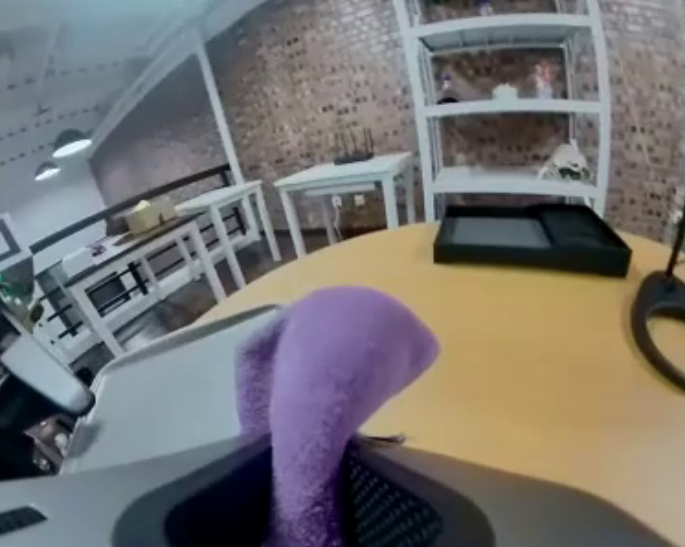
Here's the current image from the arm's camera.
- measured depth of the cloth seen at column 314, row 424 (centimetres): 8
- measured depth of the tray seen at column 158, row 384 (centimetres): 18
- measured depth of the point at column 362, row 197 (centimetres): 256
